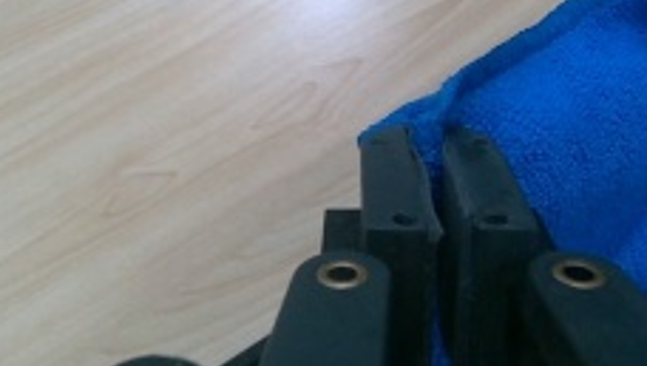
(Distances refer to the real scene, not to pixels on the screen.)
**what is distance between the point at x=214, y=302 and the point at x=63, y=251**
The point at x=214, y=302 and the point at x=63, y=251 sit about 6 cm from each other.

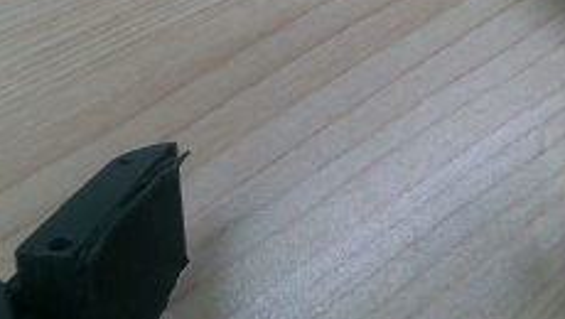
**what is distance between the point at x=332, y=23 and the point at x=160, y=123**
The point at x=332, y=23 and the point at x=160, y=123 sit about 5 cm from each other.

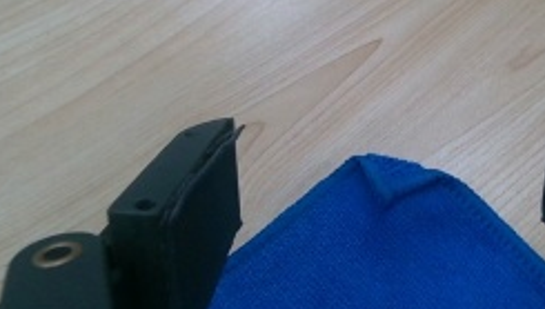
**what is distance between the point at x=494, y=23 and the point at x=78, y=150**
The point at x=494, y=23 and the point at x=78, y=150 sit about 20 cm from each other.

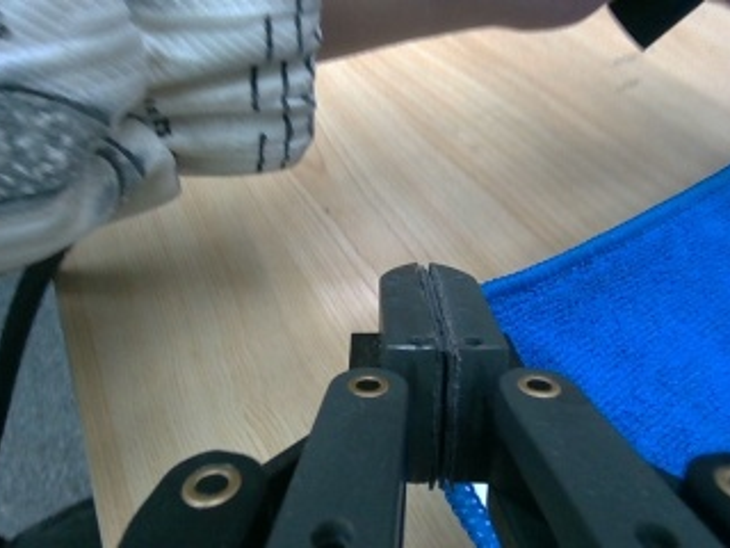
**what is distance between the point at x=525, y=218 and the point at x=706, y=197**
The point at x=525, y=218 and the point at x=706, y=197 sit about 8 cm from each other.

